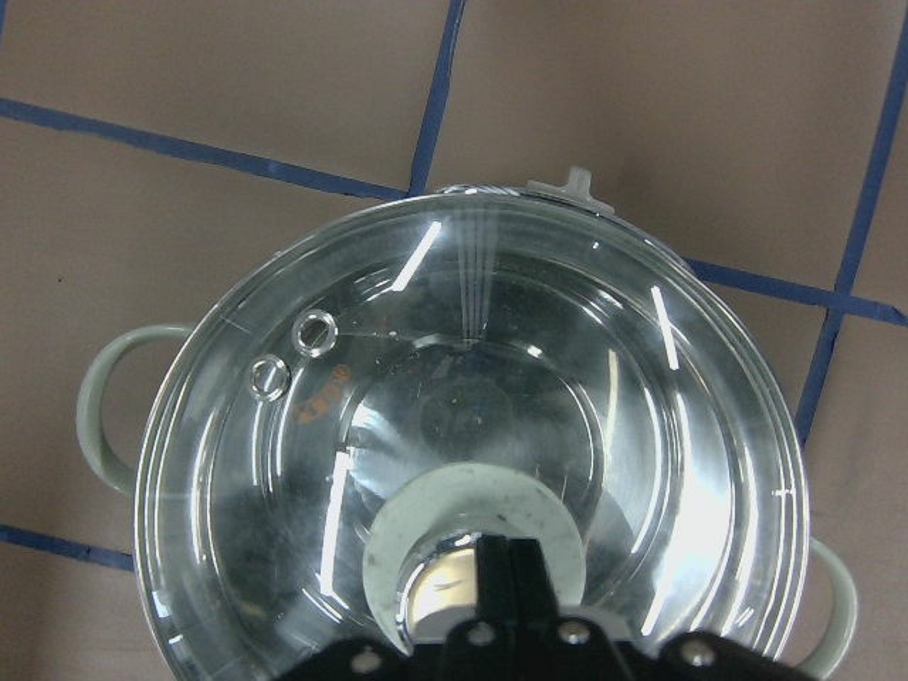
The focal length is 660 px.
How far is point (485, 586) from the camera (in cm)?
13.5
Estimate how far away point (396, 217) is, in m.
0.235
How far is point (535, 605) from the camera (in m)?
0.126
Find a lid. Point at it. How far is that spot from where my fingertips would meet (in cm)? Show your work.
Where the fingertips would meet: at (506, 579), depth ≈ 16.0 cm
Lid: at (464, 362), depth ≈ 26.7 cm
Forward = object depth - fingertip depth = 26.7 - 16.0 = 10.7 cm
Right of the fingertips ≈ -0.9 cm
Down from the fingertips ≈ -5.0 cm
Distance = √(forward² + right² + down²) = √(10.7² + (-0.9)² + (-5.0)²) = 11.8 cm
